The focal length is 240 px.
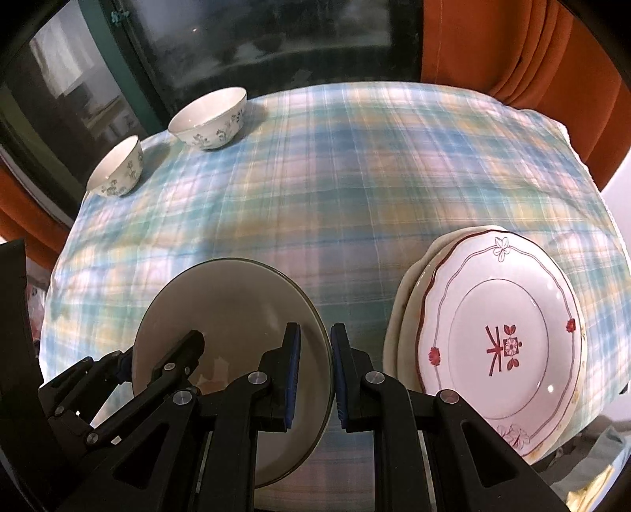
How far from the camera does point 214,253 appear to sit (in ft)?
0.777

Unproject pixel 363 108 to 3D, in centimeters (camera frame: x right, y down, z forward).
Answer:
(8.0, -25.9, 32.2)

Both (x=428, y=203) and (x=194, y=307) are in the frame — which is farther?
(x=428, y=203)

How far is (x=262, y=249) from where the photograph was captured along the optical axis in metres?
0.231

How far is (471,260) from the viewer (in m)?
0.147

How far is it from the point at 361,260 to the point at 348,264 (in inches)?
0.51

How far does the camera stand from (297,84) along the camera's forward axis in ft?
1.618

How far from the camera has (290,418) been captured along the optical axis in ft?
0.217

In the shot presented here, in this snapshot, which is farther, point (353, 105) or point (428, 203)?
point (353, 105)

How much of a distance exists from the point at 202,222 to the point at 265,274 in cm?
18.3

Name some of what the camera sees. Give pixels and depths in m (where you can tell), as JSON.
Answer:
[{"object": "larger flowered bowl", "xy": [208, 117]}, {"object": "small flowered bowl", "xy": [116, 171], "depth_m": 0.249}]

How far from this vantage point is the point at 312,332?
0.105 m

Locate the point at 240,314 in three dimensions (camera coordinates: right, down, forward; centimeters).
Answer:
(-4.2, 2.6, 13.6)

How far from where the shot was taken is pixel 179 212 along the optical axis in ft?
0.892

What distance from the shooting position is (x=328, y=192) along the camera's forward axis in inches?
9.89

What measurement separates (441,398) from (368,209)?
200mm

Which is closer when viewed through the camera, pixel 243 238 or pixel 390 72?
pixel 243 238

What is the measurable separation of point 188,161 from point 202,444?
15.06 inches
